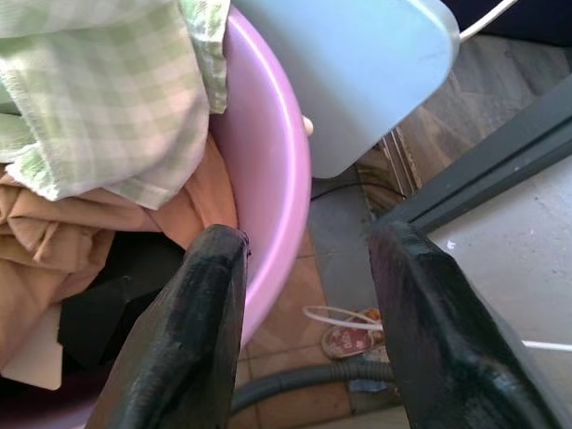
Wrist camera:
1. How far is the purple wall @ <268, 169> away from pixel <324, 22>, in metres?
Just about 0.109 metres.
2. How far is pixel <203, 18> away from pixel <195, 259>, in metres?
Just about 0.207 metres.
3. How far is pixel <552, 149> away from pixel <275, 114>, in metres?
Just about 0.474 metres.
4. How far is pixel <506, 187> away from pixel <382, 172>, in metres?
Just about 0.323 metres.
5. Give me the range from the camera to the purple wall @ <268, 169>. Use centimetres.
22.6 centimetres from the camera.
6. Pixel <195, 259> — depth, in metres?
It's 0.075 metres away.
